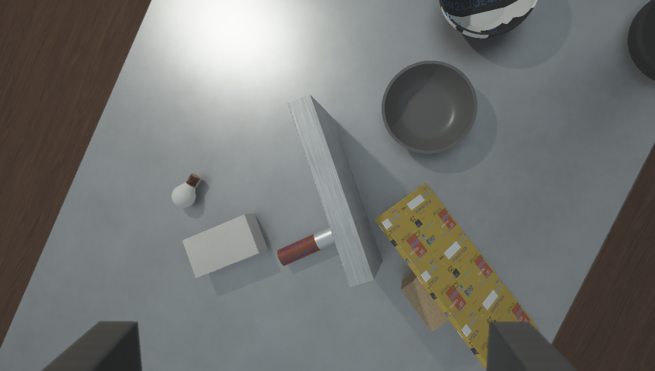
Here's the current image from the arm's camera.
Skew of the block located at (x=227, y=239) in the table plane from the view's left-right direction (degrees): 22°
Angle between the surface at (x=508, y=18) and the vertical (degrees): 41°
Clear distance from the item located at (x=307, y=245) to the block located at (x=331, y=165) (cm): 1.4 centimeters
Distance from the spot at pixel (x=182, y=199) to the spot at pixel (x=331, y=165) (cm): 20.0 centimeters
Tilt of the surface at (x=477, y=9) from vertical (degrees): 90°
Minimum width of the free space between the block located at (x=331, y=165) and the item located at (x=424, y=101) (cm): 4.9 centimeters
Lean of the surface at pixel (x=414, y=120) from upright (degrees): 90°
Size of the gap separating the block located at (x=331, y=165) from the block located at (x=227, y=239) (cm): 9.4 centimeters
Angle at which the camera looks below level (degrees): 79°
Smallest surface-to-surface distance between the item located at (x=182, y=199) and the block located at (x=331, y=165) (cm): 13.9 centimeters
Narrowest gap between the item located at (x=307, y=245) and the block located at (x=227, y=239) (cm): 1.4 centimeters
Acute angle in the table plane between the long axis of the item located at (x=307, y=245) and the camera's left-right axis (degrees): 24°
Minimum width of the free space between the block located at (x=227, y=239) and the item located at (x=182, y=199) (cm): 3.4 centimeters
